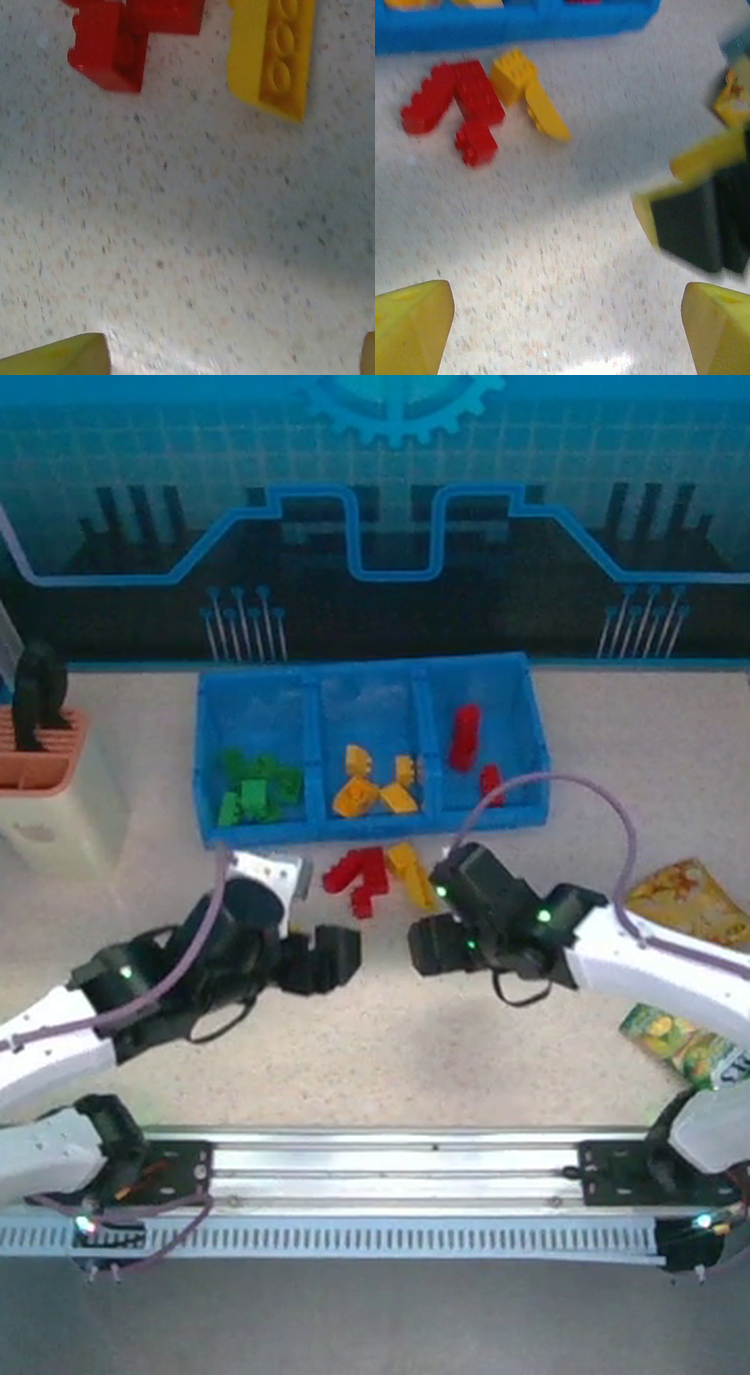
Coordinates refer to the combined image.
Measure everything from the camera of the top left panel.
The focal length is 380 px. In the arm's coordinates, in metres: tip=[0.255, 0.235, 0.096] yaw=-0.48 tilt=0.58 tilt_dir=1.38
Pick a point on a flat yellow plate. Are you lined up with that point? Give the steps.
Flat yellow plate: pixel (272, 41)
Spot straight below the gripper: (268, 302)
Offset right in the image ≈ 0.007 m
Offset up in the image ≈ 0.107 m
Image right, in the arm's axes = (cos(yaw), sin(yaw)) = (cos(-0.48), sin(-0.48)) = (0.887, -0.462)
Image up, in the arm's axes = (-sin(yaw), cos(yaw)) = (0.462, 0.887)
Move = offset right * image right + offset up * image up = 0.007 * (0.887, -0.462) + 0.107 * (0.462, 0.887) = (0.056, 0.092) m
Goal = tip + move = (0.255, 0.235) + (0.056, 0.092) = (0.311, 0.327) m
Distance to move = sqrt(0.056^2 + 0.092^2) = 0.108 m
Lined up (within 0.02 m)? 0.108 >= 0.02, so no
